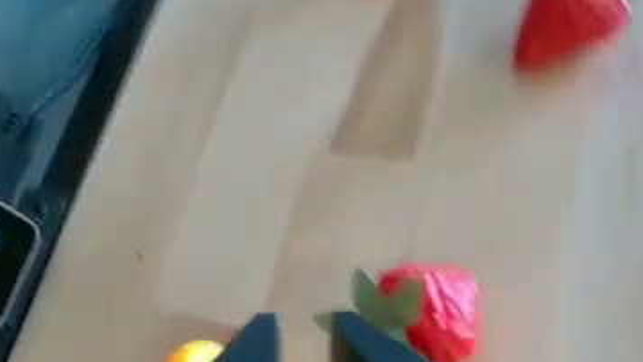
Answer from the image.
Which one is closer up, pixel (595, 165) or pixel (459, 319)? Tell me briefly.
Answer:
I'd say pixel (459, 319).
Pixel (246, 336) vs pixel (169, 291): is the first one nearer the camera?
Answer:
yes
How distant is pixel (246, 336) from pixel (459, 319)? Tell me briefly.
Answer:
Best guess: 83 mm.
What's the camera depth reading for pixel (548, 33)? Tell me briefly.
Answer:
201 mm from the camera.
